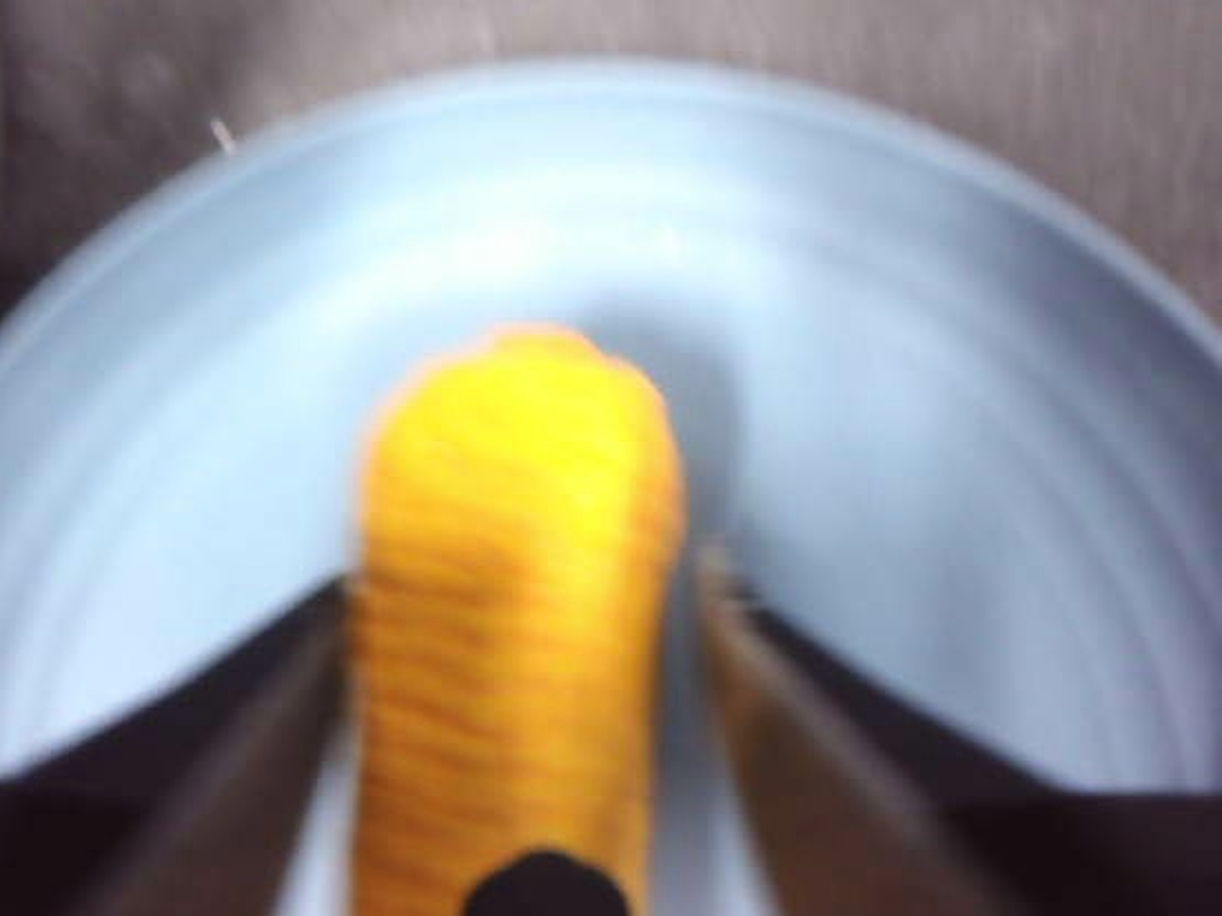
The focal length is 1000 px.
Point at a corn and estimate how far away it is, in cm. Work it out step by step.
Pixel: (524, 500)
Endpoints: (353, 633), (657, 633)
Apparent size = 657 - 353 = 304 px
Actual size ≈ 3.7 cm
Depth = focal length × actual size / apparent size = 1000 × 3.7 / 304 = 12.2 cm
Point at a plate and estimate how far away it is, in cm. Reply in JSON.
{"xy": [948, 406], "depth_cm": 14.4}
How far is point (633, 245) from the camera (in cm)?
15.8
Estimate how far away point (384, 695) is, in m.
0.116
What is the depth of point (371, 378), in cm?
16.4
